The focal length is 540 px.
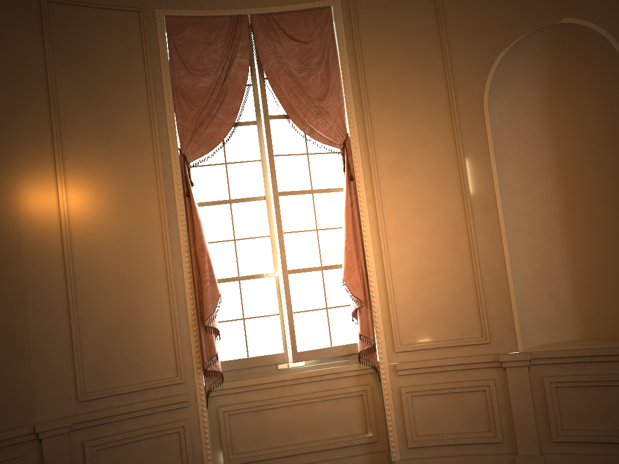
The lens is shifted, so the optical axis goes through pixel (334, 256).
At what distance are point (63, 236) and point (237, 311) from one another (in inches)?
53.4

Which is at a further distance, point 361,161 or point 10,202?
point 361,161

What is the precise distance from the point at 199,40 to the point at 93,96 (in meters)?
0.89

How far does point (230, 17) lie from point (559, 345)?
11.6 feet

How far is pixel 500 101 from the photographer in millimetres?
4094

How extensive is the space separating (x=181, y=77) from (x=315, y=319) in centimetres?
213

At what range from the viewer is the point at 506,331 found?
386 centimetres

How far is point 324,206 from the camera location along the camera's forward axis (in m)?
4.33

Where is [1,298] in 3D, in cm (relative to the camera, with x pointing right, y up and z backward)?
(-209, -26, -337)

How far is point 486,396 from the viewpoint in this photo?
12.8ft

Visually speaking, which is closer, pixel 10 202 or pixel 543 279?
pixel 10 202

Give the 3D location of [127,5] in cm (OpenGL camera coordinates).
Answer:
(-153, 186, -397)

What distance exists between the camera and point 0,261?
3.40m

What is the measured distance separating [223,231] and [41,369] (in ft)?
5.22

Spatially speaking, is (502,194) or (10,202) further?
(502,194)

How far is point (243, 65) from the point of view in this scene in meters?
4.18

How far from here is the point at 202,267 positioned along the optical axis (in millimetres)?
3839

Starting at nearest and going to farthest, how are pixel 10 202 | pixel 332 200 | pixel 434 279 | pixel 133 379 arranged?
pixel 10 202 < pixel 133 379 < pixel 434 279 < pixel 332 200

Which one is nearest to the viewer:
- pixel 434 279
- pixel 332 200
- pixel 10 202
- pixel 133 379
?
pixel 10 202

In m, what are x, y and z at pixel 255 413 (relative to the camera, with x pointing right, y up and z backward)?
(-0.62, -1.23, -4.19)

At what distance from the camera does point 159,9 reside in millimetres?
4070

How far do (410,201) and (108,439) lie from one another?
2.71 metres

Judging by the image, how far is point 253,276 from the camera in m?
4.26
